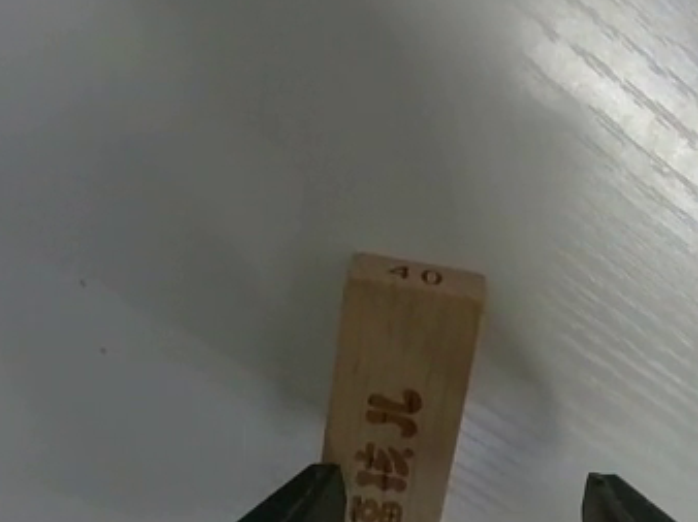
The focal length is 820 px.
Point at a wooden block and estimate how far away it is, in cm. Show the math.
Location: (407, 337)
Edge pixels: (325, 431), (453, 452)
Size in the image = √((453 - 325)² + (452 - 431)²) = 130 px
Actual size ≈ 2.4 cm
Depth = focal length · actual size / size in the image = 820 · 2.4 / 130 = 15.1 cm
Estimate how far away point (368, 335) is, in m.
0.143
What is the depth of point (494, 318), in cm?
15.5
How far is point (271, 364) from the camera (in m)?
0.158
